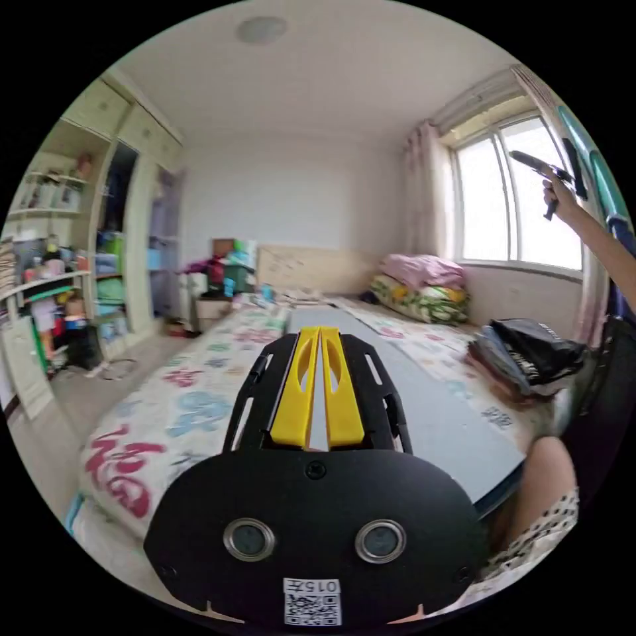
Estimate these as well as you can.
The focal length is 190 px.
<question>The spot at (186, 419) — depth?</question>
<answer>About 38.7 cm from the camera.</answer>
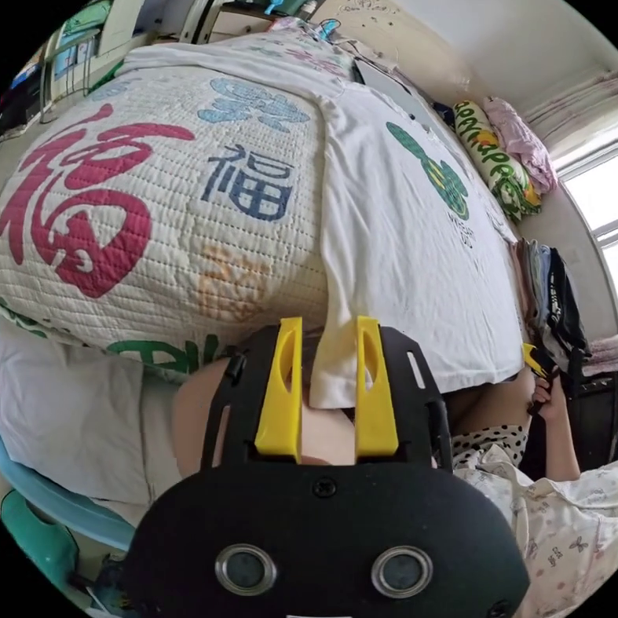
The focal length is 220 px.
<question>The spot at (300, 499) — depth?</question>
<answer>About 4.2 cm from the camera.</answer>
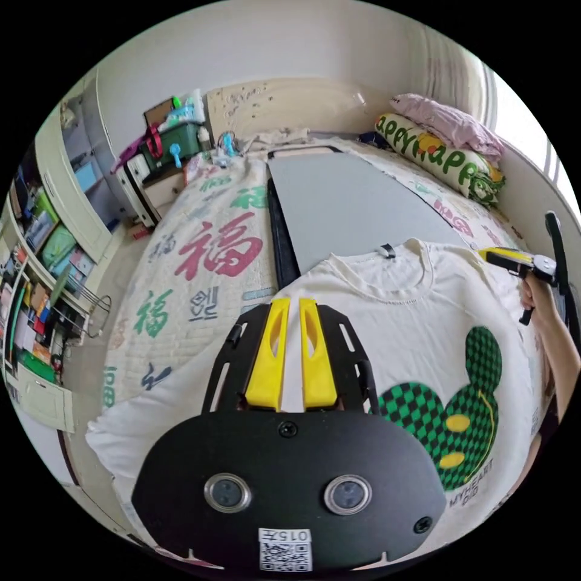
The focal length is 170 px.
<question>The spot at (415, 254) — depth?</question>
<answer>About 33.1 cm from the camera.</answer>
